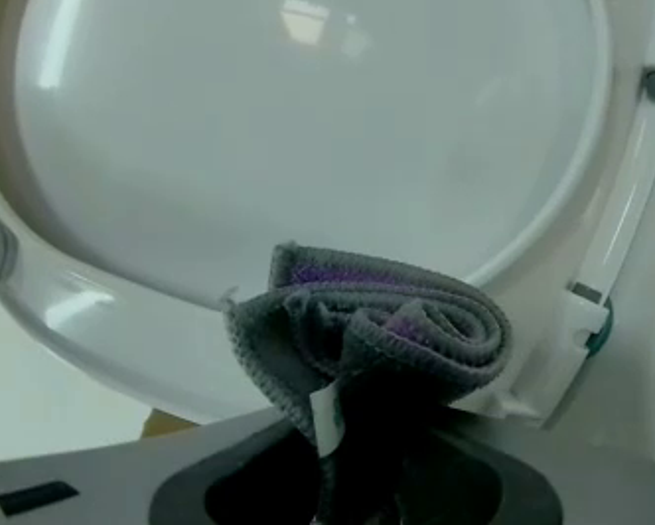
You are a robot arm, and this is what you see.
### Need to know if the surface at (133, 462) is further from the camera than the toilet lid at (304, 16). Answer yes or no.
no

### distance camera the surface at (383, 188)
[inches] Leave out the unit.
4.7

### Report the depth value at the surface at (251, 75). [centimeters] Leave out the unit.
10.5

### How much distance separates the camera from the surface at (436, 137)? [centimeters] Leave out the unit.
11.3

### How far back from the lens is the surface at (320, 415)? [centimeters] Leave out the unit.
8.0

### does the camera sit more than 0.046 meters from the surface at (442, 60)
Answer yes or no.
yes

